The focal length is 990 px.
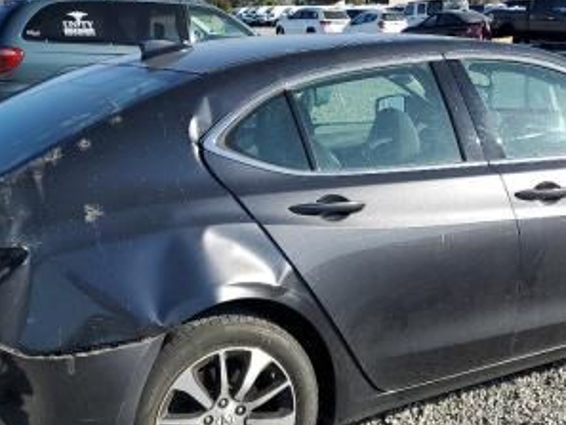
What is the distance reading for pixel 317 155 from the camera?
3706 mm

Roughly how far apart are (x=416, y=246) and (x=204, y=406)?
1009 millimetres

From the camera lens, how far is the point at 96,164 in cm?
333

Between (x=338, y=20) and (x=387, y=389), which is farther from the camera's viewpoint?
(x=338, y=20)

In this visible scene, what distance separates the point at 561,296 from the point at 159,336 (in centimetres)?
182

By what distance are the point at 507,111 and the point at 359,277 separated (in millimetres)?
1127

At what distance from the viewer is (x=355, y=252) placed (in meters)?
3.60

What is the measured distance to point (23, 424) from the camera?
3092 millimetres

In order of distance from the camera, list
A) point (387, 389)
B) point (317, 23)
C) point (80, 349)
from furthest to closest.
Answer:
point (317, 23) > point (387, 389) > point (80, 349)

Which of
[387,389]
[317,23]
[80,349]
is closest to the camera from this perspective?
[80,349]

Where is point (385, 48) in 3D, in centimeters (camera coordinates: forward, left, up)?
(408, -42, 67)

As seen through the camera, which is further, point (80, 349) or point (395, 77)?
point (395, 77)

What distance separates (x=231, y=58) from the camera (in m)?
3.90

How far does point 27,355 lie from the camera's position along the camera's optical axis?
120 inches

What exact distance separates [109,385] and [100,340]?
0.49ft

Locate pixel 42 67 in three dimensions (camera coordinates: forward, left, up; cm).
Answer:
(1158, 276, 166)

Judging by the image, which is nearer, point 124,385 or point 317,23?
point 124,385

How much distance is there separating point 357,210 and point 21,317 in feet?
4.15

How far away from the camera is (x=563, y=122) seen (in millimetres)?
4352

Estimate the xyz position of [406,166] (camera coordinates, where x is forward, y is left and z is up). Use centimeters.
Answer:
(387, -48, 18)

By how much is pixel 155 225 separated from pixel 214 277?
10.1 inches

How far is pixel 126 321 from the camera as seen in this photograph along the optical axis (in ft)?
10.3

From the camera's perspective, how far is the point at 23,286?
3.08 m
